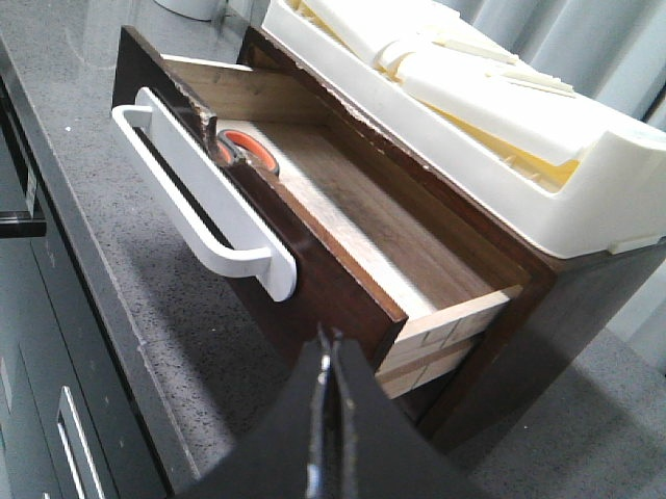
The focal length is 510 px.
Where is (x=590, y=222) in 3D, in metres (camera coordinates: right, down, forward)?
(0.137, -0.008, 0.277)

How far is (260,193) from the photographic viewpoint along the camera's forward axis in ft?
0.862

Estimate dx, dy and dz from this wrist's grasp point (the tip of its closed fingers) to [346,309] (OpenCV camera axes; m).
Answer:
(0.003, 0.000, 0.109)

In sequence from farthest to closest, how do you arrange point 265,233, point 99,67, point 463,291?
1. point 99,67
2. point 463,291
3. point 265,233

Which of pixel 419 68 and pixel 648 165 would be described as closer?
pixel 648 165

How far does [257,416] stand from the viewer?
13.80 inches

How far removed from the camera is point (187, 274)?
1.426 ft

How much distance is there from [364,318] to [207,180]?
0.123m

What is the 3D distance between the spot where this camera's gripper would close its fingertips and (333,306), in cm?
11.5

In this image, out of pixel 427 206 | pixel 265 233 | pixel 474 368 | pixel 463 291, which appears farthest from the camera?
pixel 427 206

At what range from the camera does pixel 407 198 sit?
45.4cm

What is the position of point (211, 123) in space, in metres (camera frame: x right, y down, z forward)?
(-0.071, -0.066, 0.292)

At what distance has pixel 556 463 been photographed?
42.0 centimetres

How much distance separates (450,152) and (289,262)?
131mm

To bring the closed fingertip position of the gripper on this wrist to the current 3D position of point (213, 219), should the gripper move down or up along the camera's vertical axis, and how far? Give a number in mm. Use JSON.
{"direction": "up", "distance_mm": 42}

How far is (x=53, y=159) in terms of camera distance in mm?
482

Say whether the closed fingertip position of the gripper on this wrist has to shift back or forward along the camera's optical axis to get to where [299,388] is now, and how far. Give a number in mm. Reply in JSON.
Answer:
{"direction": "back", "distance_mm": 26}

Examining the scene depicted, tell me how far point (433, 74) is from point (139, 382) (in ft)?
0.906

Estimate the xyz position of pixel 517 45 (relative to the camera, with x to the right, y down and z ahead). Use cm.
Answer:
(29.4, -31.5, 83.6)

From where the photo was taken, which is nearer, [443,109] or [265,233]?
[265,233]

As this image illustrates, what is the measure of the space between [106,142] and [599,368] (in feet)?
1.934

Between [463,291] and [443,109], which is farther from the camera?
[463,291]

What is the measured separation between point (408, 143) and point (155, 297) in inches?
9.02

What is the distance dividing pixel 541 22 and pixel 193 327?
0.711 meters

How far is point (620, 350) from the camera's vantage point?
60.6cm

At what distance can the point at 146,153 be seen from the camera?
292mm

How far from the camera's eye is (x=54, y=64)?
0.658 metres
